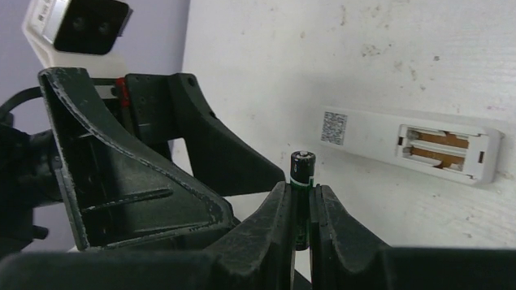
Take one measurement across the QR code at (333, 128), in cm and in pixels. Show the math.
True size ~ 2.5 cm
Opposite edges: (331, 142), (336, 113)
Size in the image = sqrt((336 - 331)**2 + (142 - 113)**2) = 29 px
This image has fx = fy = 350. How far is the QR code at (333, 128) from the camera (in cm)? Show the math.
Distance from the camera = focal length * true size / size in the image = 350 * 2.5 / 29 = 30.2 cm
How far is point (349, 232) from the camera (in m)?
0.09
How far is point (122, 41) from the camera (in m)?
0.61
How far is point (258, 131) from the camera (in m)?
0.44
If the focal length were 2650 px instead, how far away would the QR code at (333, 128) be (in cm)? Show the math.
Distance from the camera = focal length * true size / size in the image = 2650 * 2.5 / 29 = 228.4 cm
